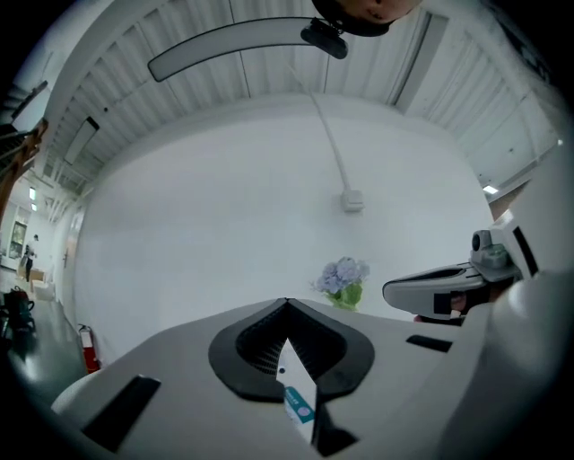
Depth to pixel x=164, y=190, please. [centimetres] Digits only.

65.5

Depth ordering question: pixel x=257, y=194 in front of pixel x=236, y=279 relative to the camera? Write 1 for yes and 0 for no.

0

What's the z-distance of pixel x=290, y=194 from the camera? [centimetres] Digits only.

59.5

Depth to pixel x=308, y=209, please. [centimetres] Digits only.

56.9

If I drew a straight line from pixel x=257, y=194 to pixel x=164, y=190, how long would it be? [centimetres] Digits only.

63.0

